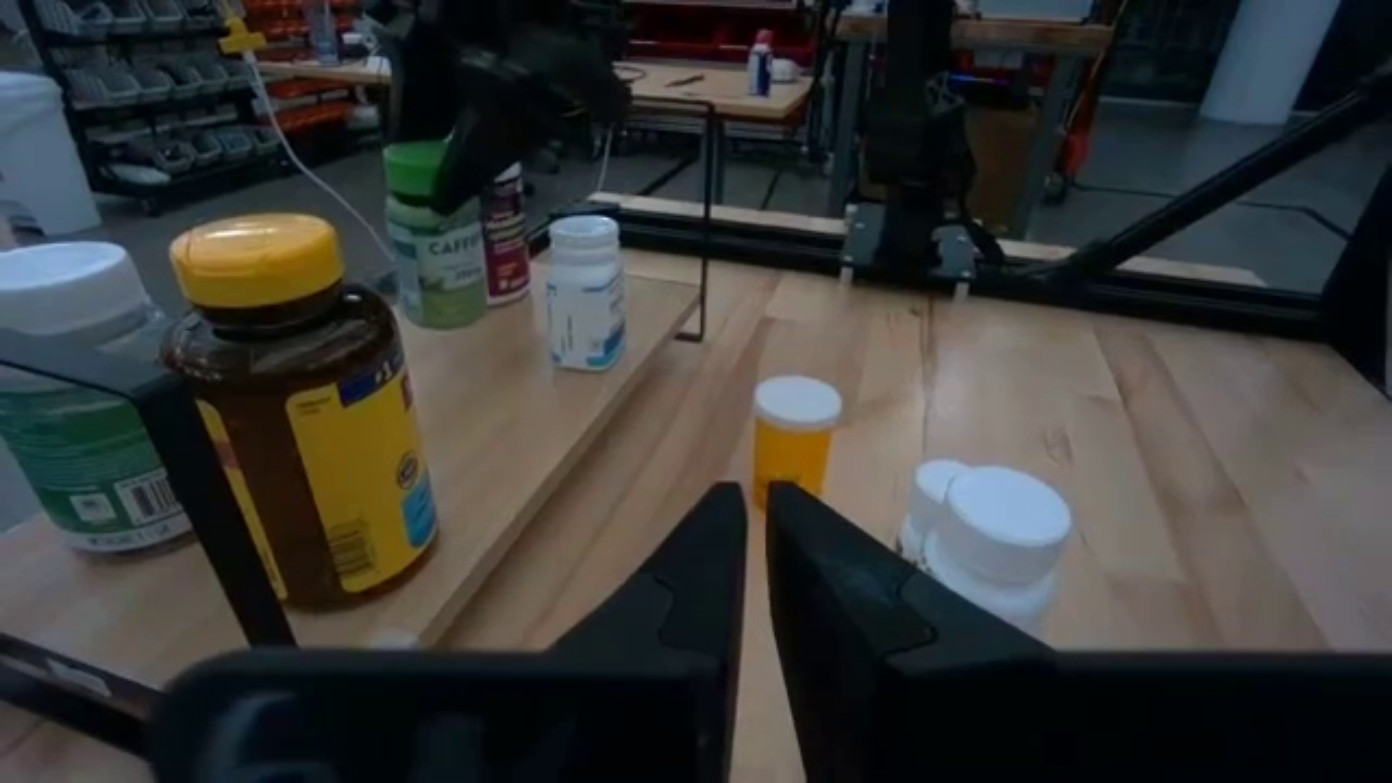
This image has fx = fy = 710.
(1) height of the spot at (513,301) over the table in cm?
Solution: Around 4.7 centimetres.
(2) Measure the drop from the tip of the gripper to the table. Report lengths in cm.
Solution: Around 18.7 centimetres.
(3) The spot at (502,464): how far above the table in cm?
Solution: Around 4.6 centimetres.
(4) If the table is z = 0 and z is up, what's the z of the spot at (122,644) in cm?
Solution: Around 4.7 centimetres.
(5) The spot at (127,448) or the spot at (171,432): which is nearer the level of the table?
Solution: The spot at (127,448).
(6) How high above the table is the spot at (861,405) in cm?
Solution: Around 0.0 centimetres.
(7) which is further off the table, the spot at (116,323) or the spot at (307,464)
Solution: The spot at (116,323).
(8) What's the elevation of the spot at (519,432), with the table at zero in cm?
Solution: Around 4.6 centimetres.
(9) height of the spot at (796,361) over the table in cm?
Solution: Around 0.0 centimetres.
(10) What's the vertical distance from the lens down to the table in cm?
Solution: Around 26.0 centimetres.
